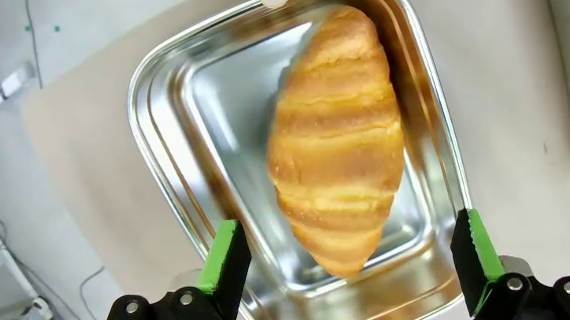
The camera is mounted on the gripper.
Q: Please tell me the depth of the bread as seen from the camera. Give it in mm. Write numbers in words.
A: One hundred sixty-two millimetres.
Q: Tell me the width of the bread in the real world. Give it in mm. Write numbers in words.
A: Sixty-four millimetres.
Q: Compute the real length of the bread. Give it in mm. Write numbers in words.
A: One hundred twenty-nine millimetres.
